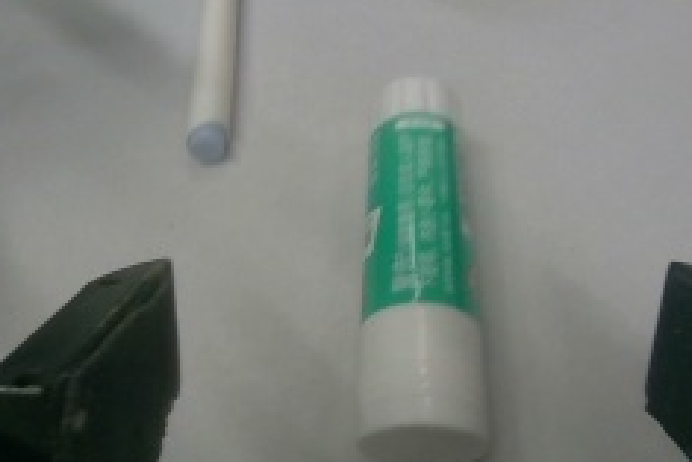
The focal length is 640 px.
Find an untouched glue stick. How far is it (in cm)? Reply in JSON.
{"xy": [422, 366], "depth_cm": 12.1}
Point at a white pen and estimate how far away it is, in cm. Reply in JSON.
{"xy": [219, 36], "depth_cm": 21.3}
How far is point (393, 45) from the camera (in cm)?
21.6
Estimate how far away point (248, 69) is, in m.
0.22
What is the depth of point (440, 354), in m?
0.12
